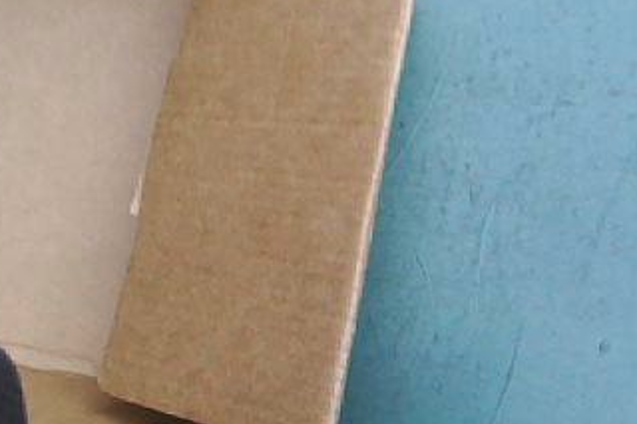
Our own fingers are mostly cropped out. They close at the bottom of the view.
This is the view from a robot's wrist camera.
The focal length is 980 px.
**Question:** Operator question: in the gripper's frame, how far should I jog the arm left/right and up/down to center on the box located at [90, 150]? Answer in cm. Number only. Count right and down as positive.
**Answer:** [-11.7, 6.2]

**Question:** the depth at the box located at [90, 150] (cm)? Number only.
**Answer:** 38.8

